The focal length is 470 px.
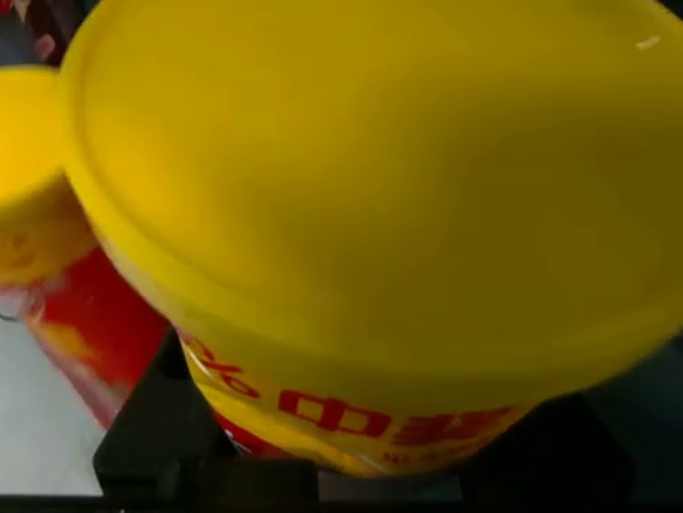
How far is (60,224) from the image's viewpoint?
0.133m

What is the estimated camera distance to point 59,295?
0.504 ft

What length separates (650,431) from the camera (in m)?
0.314

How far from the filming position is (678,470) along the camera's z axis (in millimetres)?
302

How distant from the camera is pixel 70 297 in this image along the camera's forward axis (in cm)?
15.6

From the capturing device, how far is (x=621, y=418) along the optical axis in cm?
31.8

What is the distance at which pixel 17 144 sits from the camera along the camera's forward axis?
5.15 inches

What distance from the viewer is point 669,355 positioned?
13.56 inches

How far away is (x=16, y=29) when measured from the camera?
1.894 feet
